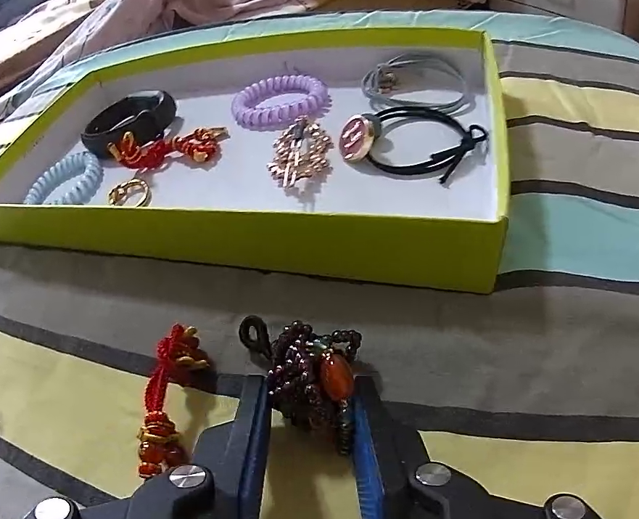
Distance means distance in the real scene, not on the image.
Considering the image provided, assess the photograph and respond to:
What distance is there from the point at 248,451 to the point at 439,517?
0.135 ft

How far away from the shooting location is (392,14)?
0.312 metres

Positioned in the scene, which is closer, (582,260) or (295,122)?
(582,260)

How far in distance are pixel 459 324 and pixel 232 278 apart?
8.4cm

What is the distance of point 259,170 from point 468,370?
13.0cm

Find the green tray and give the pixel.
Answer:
(236, 242)

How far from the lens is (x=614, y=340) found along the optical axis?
0.388 ft

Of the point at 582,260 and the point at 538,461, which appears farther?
the point at 582,260

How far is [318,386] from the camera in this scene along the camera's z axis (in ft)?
0.377

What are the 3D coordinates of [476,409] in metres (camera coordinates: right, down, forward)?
(0.045, 0.042, 0.117)

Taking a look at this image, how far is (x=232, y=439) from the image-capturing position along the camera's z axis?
0.294 ft

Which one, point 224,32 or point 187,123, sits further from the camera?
point 224,32

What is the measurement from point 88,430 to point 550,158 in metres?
0.217

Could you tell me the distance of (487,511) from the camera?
0.065 meters

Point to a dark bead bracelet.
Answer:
(316, 373)

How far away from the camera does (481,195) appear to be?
0.170 meters

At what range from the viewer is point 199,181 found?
0.209 m

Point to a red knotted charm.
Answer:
(157, 428)

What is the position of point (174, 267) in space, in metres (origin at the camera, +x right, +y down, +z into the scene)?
(-0.059, 0.003, 0.175)

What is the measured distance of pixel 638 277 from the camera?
0.130m
